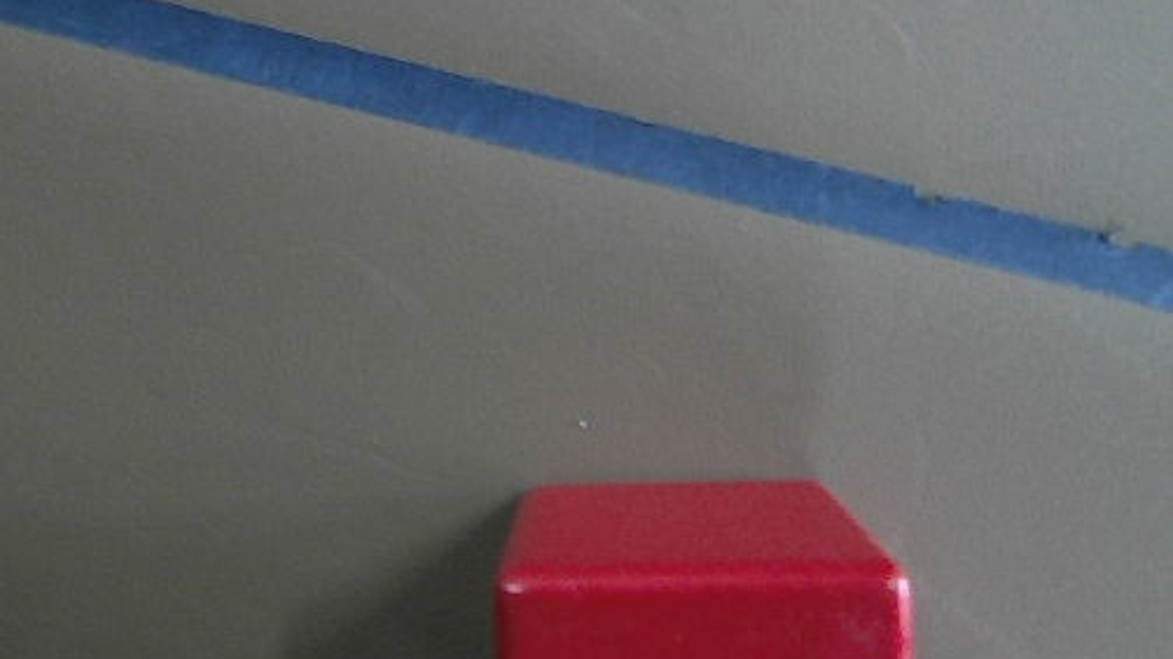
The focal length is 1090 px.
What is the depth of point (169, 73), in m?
0.178
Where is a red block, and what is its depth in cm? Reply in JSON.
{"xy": [704, 632], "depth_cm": 12.8}
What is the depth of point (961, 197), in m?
0.177
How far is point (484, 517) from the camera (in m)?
0.176
